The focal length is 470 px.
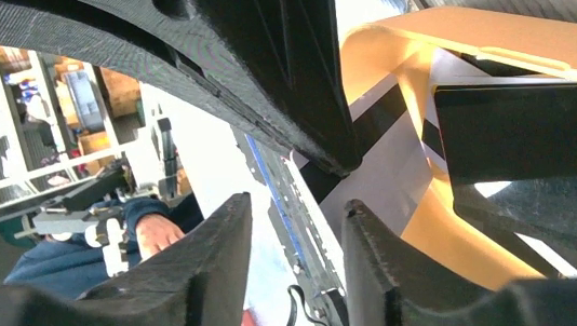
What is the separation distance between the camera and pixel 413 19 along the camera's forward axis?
14.5cm

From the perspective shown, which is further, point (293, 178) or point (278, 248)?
point (278, 248)

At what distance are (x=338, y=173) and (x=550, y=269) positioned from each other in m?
0.09

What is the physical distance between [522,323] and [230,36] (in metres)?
0.10

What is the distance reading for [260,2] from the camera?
13.6 cm

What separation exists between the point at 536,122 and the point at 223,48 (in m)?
0.10

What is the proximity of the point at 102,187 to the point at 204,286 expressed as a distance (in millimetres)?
1185

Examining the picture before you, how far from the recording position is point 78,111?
384.5 cm

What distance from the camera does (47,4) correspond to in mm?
107

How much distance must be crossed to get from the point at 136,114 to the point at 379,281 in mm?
4174

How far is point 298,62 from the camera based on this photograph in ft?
0.47

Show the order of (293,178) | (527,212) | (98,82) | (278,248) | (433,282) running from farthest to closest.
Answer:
(98,82) > (278,248) > (293,178) > (527,212) > (433,282)

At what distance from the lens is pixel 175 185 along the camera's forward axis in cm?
122.2

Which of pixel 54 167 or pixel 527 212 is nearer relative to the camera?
pixel 527 212

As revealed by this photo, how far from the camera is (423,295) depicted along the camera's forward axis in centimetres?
7.4

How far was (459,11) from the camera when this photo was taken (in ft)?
0.50

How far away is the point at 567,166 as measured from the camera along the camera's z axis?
0.465ft

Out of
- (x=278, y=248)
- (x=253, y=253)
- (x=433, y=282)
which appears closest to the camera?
(x=433, y=282)

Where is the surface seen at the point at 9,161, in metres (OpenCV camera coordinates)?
(-2.167, -0.015, 3.686)

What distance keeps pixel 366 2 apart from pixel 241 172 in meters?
0.37

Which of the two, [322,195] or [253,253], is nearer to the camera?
[322,195]

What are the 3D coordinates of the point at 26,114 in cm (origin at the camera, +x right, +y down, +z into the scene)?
(-213.5, -39.5, 386.0)

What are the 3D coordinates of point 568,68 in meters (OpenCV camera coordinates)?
(0.055, -0.019, 0.089)
